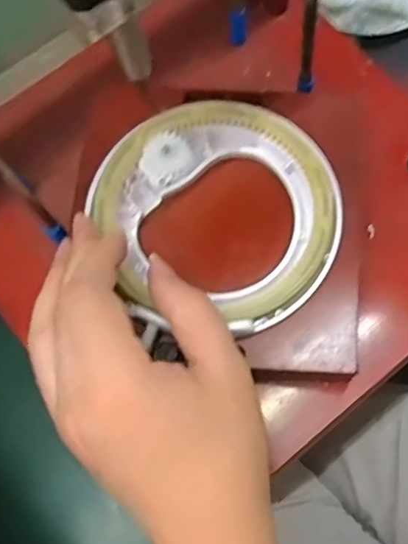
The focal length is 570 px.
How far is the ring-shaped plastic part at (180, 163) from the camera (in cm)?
30.3
